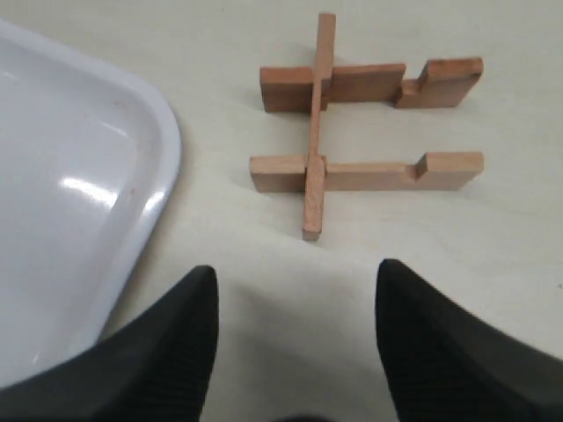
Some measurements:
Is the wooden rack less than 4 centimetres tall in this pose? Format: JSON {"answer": true}
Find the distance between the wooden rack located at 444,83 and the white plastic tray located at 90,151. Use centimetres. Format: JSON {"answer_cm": 13.2}
